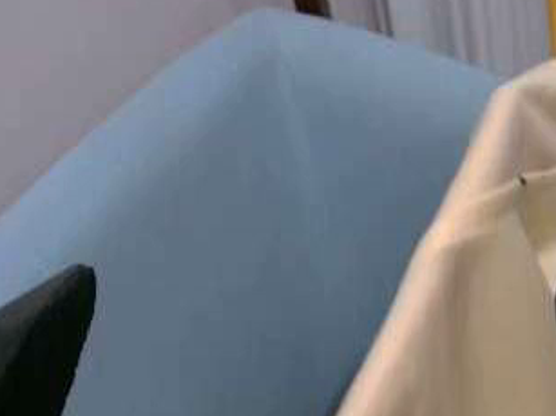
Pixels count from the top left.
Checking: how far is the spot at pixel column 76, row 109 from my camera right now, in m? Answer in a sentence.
The distance from the camera to the spot at pixel column 76, row 109 is 0.654 meters.
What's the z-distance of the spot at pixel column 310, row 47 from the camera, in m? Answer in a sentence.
The scene depth at the spot at pixel column 310, row 47 is 0.733 meters.
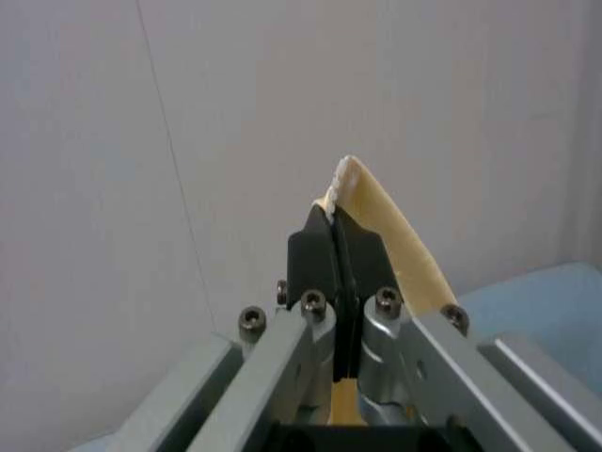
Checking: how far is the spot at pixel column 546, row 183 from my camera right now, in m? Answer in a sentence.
The distance from the camera to the spot at pixel column 546, row 183 is 0.552 meters.
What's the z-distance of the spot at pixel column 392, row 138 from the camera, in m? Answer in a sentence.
The scene depth at the spot at pixel column 392, row 138 is 0.453 meters.
